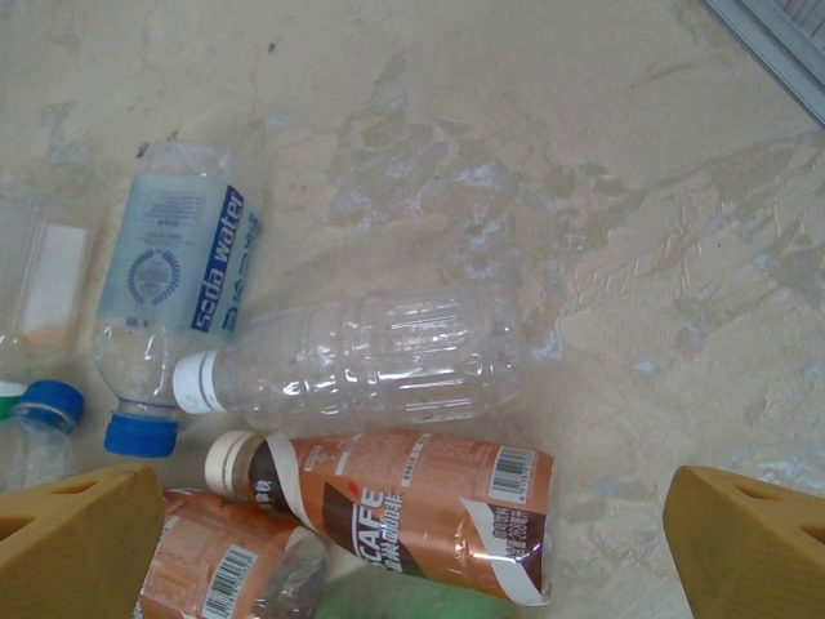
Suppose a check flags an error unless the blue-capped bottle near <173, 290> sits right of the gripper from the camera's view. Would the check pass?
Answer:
No
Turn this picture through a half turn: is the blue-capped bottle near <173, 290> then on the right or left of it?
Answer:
Right
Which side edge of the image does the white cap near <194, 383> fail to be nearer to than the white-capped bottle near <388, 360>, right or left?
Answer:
Right
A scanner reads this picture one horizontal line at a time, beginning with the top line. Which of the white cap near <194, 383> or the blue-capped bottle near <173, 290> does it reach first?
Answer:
The blue-capped bottle
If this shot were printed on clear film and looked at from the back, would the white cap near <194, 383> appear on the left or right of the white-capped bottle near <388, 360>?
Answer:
Right
